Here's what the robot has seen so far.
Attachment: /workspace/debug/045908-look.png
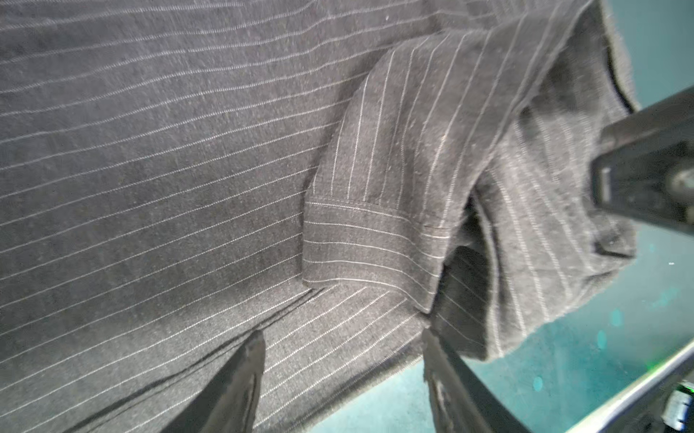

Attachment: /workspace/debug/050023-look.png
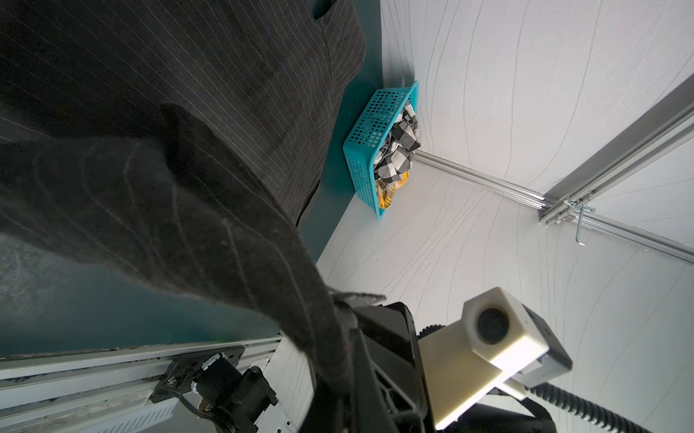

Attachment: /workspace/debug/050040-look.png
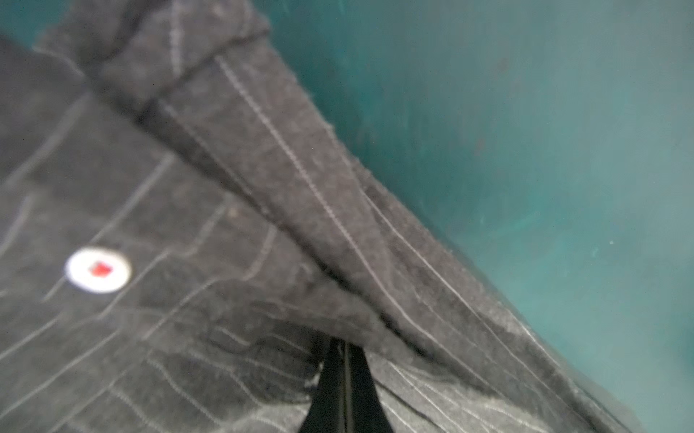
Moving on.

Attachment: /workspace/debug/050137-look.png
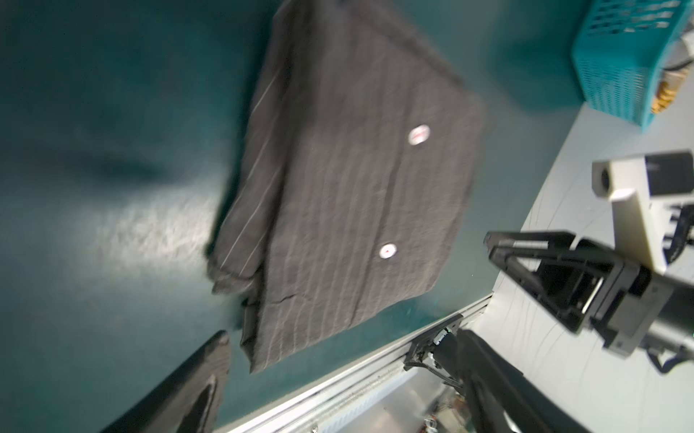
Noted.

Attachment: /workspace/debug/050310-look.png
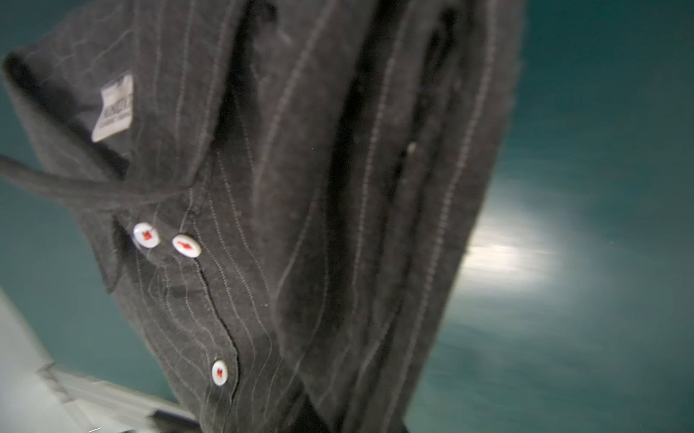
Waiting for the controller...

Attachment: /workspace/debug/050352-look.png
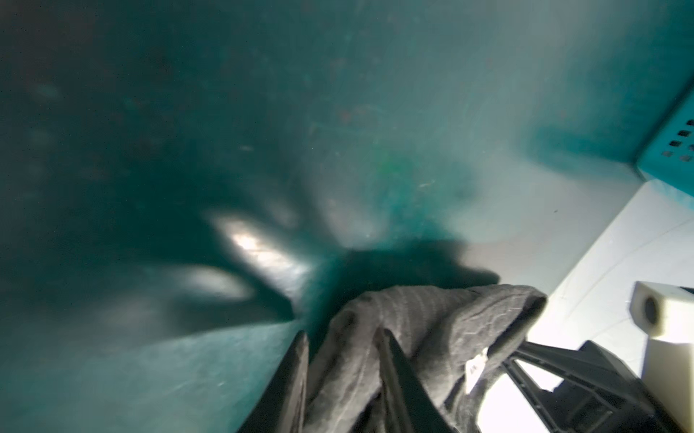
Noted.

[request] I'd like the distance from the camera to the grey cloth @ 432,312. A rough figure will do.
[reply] 5 inches
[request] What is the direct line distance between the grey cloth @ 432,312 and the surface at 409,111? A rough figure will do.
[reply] 4 inches
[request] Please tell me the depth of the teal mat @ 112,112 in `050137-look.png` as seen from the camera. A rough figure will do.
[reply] 4 inches
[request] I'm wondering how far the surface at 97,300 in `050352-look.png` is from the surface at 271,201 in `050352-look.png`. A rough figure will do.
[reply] 2 inches
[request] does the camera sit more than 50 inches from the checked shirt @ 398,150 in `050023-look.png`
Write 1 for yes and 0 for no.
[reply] 0
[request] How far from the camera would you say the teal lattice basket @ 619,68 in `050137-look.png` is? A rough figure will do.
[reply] 13 inches
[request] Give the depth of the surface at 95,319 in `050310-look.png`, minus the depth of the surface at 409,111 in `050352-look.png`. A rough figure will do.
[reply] 8 inches
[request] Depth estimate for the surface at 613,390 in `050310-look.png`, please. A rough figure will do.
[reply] 6 inches
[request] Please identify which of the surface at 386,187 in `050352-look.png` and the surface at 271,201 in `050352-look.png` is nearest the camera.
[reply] the surface at 271,201 in `050352-look.png`
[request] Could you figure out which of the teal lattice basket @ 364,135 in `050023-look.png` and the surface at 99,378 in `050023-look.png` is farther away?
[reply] the teal lattice basket @ 364,135 in `050023-look.png`
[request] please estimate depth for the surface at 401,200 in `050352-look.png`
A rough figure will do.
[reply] 4 inches
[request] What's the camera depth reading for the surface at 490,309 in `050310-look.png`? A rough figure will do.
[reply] 6 inches
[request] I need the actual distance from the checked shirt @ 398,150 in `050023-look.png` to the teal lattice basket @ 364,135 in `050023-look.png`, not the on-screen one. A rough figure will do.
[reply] 4 inches
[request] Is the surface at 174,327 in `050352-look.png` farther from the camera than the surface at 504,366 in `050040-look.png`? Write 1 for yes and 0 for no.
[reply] 0
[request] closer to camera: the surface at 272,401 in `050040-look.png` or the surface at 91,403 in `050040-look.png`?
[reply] the surface at 91,403 in `050040-look.png`
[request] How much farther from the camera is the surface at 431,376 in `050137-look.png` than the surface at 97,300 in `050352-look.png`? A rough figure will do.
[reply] 22 inches
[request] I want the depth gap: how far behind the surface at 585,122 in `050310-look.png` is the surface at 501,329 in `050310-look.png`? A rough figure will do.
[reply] 2 inches
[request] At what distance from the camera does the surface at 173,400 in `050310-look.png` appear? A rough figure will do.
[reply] 13 inches
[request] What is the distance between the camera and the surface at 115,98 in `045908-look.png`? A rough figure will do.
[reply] 5 inches
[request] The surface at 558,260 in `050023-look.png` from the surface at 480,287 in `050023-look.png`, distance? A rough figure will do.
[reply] 9 inches
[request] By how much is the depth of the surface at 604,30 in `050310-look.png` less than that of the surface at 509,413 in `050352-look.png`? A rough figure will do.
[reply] 21 inches
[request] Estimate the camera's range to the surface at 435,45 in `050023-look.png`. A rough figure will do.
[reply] 21 inches
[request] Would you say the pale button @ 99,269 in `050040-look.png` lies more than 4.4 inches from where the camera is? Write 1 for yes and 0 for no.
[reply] 0
